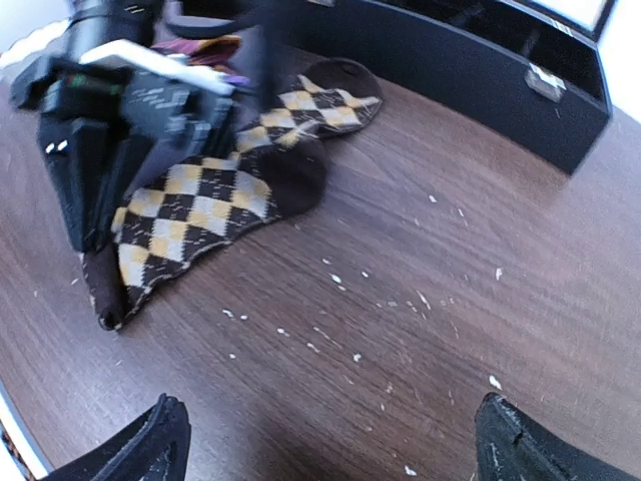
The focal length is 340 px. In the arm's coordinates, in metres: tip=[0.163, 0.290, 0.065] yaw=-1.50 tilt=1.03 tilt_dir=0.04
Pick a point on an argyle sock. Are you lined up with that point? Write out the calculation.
Argyle sock: pixel (207, 199)
Going straight down, the gripper lands at: (325, 430)
Error right in the image: about -0.072 m
Error up in the image: about 0.127 m
Image right, in the arm's axes = (cos(yaw), sin(yaw)) = (cos(-1.50), sin(-1.50)) = (0.071, -0.997)
Image up, in the arm's axes = (-sin(yaw), cos(yaw)) = (0.997, 0.071)
Move = error right * image right + error up * image up = -0.072 * (0.071, -0.997) + 0.127 * (0.997, 0.071) = (0.122, 0.081) m
New position = tip + move = (0.163, 0.290) + (0.122, 0.081) = (0.285, 0.371) m
Length of the move = sqrt(0.122^2 + 0.081^2) = 0.146 m
Lined up (within 0.02 m)? 0.146 >= 0.02, so no
